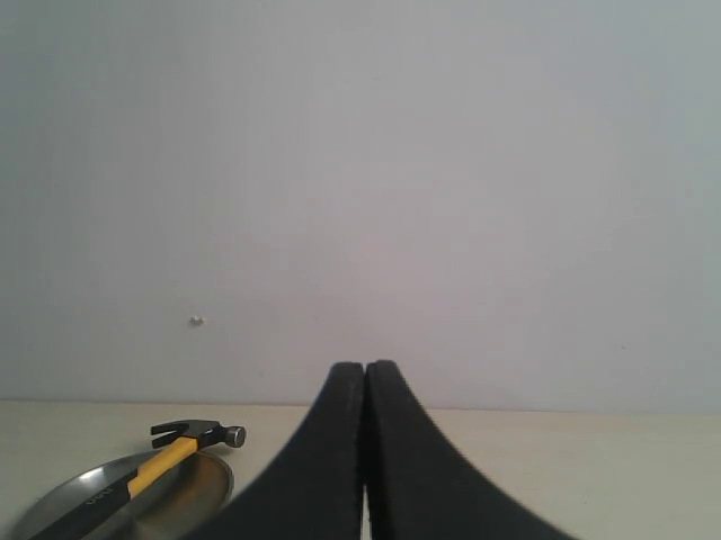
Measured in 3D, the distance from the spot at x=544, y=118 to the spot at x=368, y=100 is 19 cm.
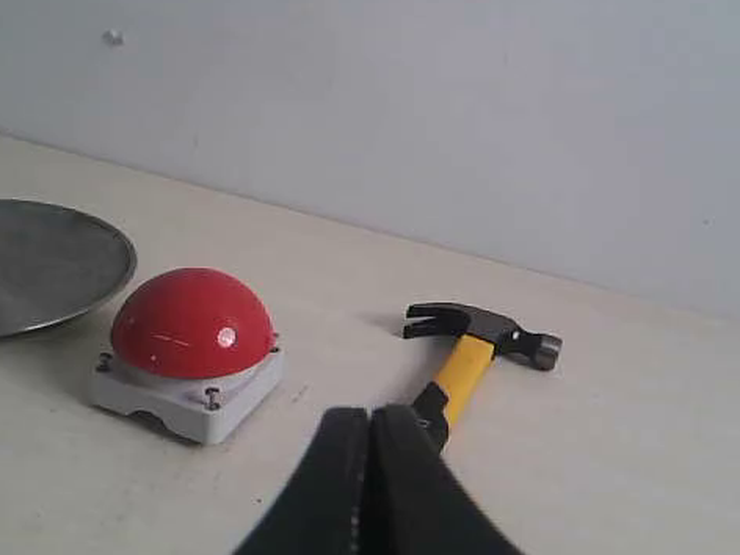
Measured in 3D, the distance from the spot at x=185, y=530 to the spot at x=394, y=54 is 42 cm.
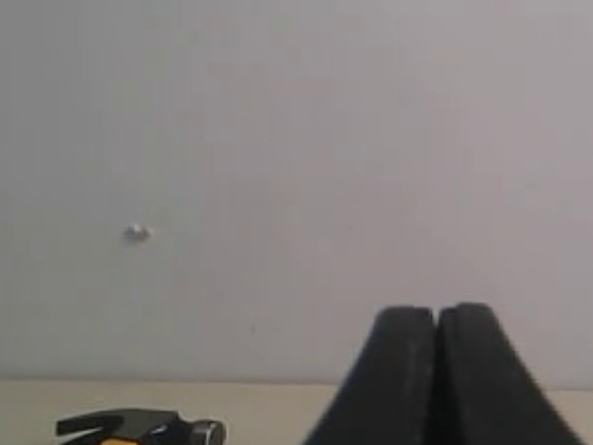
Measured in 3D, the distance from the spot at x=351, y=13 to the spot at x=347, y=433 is 59 cm.
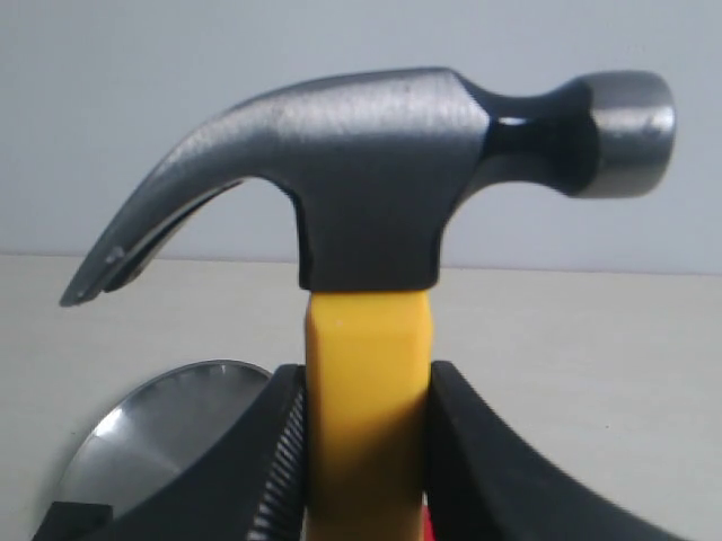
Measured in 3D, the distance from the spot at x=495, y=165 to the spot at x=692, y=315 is 45 cm.
